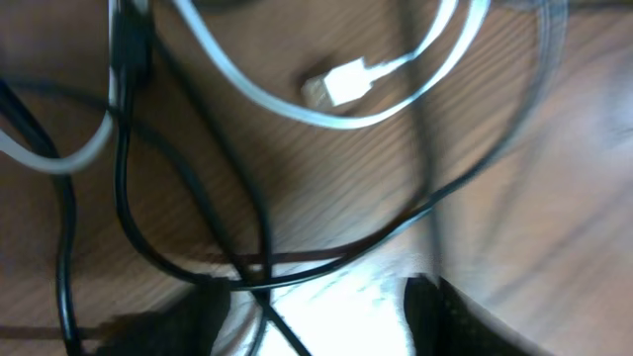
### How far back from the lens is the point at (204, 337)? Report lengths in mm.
Roughly 79 millimeters from the viewpoint.

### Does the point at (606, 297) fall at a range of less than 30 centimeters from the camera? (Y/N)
Y

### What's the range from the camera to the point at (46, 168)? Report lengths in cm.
Maybe 13.1 centimeters.

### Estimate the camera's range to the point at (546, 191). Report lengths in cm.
It's about 18.8 centimeters away.

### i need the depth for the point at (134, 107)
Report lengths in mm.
Roughly 139 millimeters.

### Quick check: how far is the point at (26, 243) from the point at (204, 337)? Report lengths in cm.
Looks like 10.5 centimeters.

